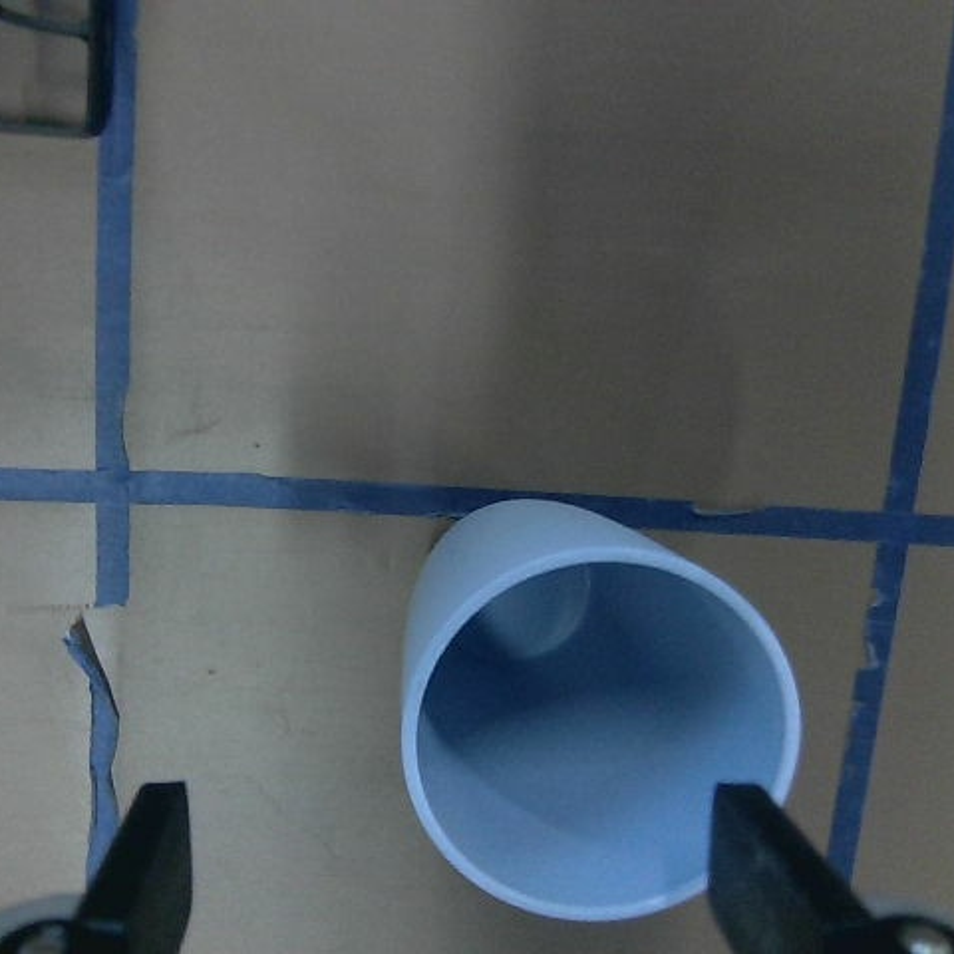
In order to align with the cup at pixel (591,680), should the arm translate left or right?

Measured against the claw, the cup at pixel (591,680) lies right.

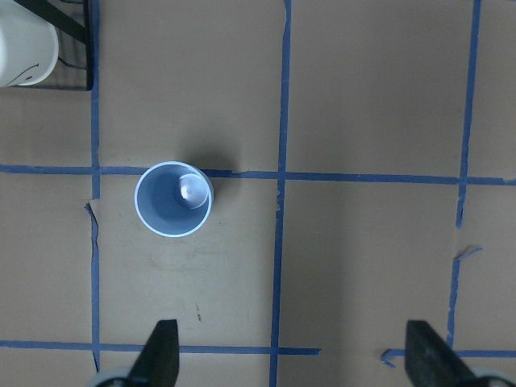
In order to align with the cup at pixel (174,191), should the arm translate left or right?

Measured against the claw, the cup at pixel (174,191) lies left.

